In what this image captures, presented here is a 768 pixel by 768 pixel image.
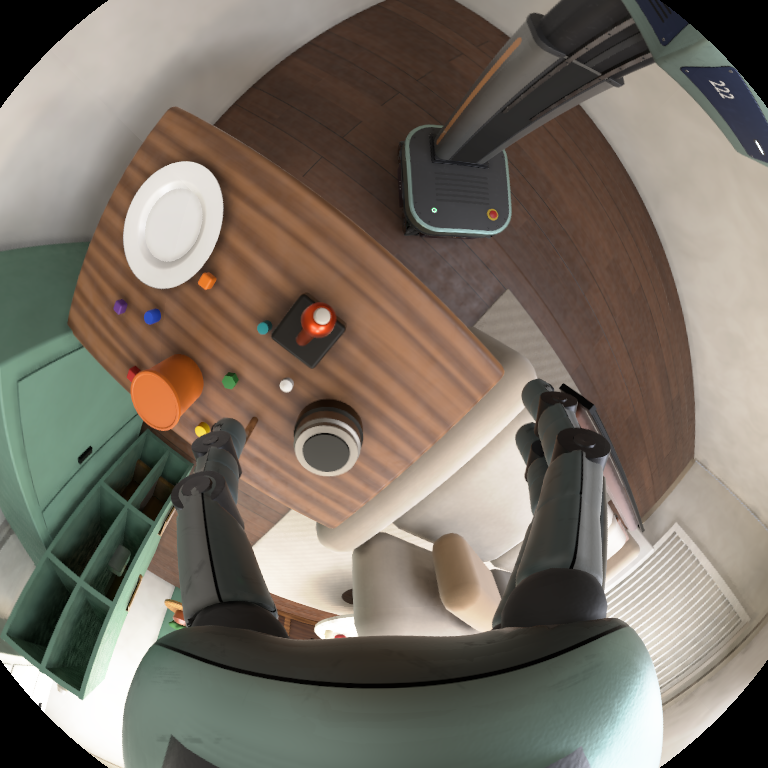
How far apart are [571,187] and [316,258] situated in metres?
1.551

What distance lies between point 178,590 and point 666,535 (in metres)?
6.497

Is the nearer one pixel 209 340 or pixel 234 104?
pixel 209 340

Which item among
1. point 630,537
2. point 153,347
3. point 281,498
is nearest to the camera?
point 153,347

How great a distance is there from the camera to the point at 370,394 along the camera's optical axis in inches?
22.58

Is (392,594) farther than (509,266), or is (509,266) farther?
(509,266)

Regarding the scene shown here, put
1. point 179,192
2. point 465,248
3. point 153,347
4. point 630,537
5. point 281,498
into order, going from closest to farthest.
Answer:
point 179,192, point 153,347, point 281,498, point 465,248, point 630,537

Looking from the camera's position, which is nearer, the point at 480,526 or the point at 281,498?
the point at 281,498

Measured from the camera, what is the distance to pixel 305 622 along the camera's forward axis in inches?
97.69

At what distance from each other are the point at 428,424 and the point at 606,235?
166.5 cm

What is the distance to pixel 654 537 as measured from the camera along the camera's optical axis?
2.297 m

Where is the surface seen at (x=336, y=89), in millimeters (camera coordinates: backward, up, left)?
(-807, 1378, 222)

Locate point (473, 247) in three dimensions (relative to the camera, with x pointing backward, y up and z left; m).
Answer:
(-1.186, 0.640, -0.419)

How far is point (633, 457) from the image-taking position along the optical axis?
196.6 centimetres

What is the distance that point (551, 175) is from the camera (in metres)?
1.034

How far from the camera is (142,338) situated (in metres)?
0.471

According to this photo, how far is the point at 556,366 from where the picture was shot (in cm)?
145.4

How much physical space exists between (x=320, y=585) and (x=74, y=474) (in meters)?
2.225

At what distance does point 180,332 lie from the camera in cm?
48.0

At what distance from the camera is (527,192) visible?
1078 mm

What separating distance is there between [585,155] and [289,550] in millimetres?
3373

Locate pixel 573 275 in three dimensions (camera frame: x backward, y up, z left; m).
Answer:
(-1.264, 0.604, -1.055)

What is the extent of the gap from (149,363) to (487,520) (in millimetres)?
1312
